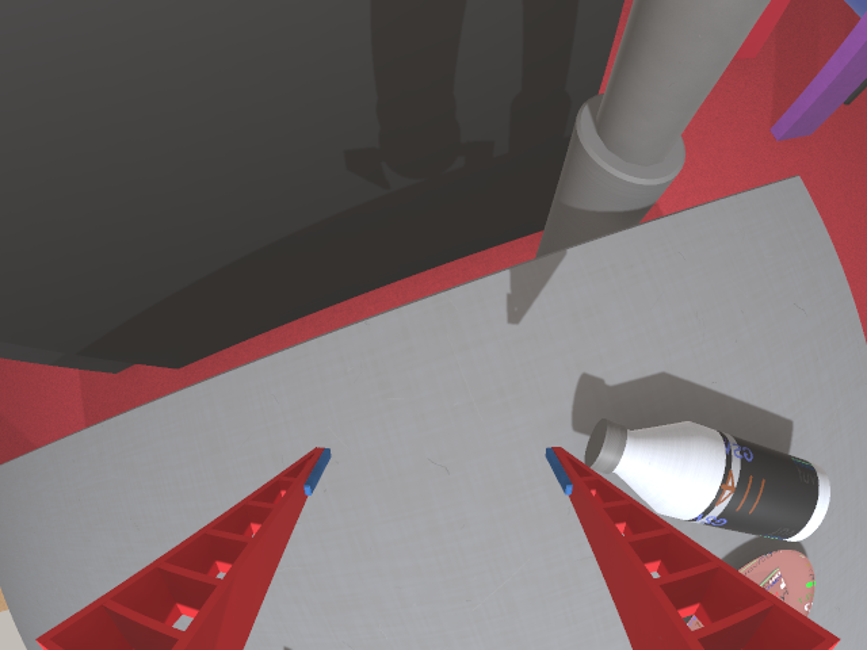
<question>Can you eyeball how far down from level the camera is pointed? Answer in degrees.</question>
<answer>77°</answer>
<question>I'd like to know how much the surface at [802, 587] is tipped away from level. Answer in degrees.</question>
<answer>28°</answer>
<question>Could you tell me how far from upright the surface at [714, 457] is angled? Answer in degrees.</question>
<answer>64°</answer>
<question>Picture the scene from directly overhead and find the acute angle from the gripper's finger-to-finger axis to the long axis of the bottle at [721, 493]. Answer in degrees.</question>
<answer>21°</answer>
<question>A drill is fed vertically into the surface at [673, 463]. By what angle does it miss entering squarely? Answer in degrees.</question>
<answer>25°</answer>
